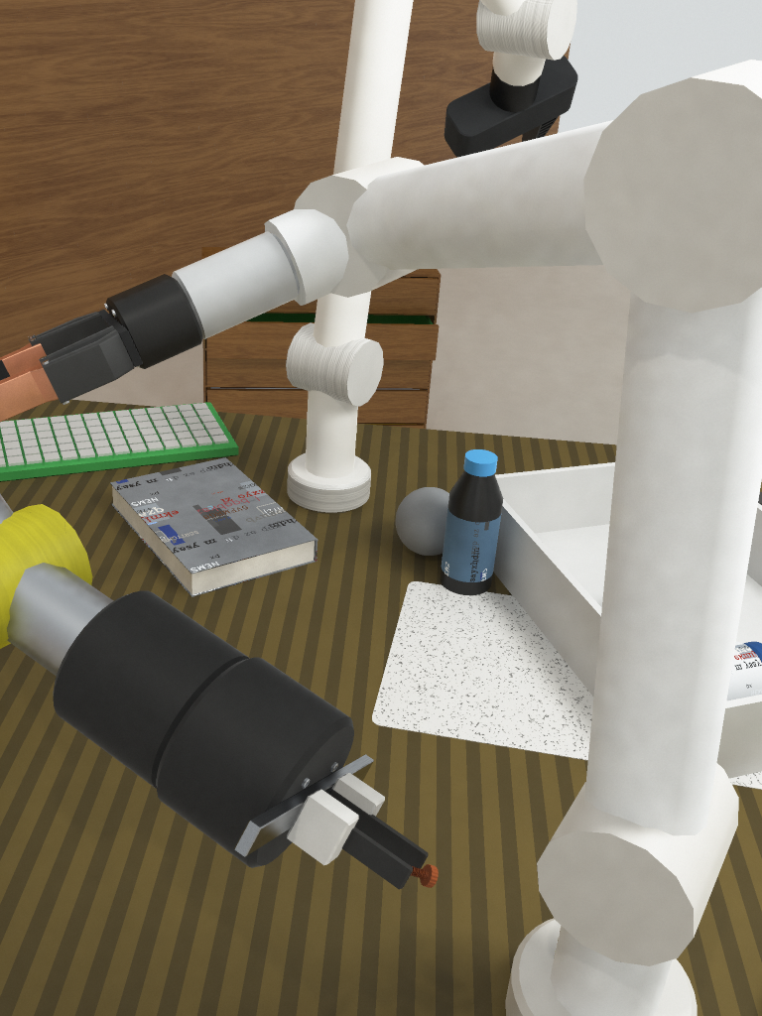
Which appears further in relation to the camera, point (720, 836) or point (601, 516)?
point (601, 516)

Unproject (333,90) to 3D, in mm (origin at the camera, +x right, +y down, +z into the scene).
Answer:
(-175, -1550, 4009)

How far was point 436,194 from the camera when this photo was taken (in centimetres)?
59.4

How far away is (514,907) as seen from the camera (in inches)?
28.06

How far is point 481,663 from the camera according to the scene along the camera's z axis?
37.08 inches

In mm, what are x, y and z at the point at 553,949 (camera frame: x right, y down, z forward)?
(103, 263, 644)

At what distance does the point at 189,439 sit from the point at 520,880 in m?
0.693

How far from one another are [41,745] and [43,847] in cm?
10.4

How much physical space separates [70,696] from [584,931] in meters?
0.286

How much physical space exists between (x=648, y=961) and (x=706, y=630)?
185mm

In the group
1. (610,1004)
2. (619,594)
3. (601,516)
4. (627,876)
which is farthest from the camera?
(601,516)

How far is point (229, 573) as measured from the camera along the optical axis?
1.016 meters

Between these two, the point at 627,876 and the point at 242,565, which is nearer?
the point at 627,876

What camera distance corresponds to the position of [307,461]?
1.161 meters

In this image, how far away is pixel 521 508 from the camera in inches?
44.10

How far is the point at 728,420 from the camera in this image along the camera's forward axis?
431mm

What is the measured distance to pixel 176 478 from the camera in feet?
3.755
